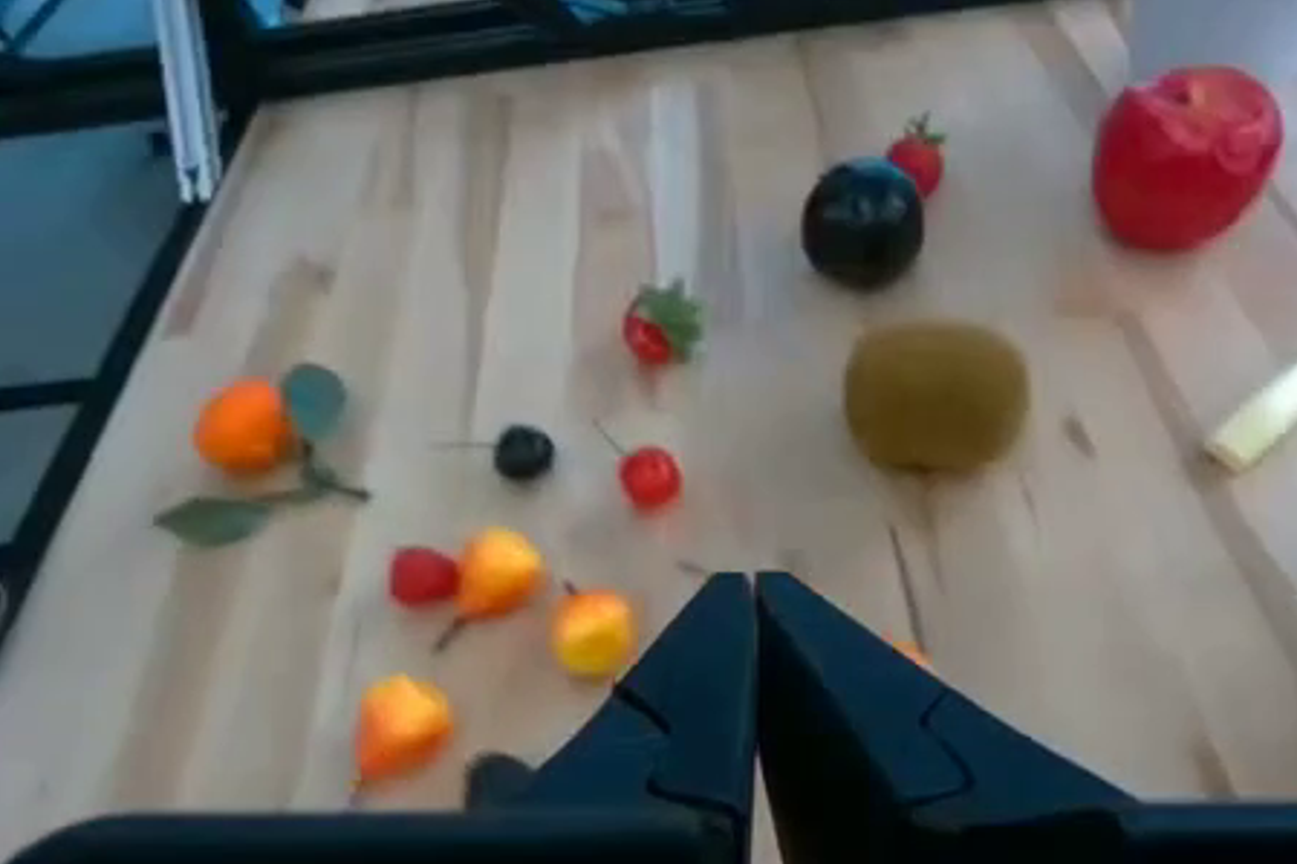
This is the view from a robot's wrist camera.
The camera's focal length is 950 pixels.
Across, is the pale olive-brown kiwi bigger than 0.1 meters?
No
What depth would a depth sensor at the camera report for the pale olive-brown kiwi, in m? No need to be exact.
Looks like 0.35 meters.
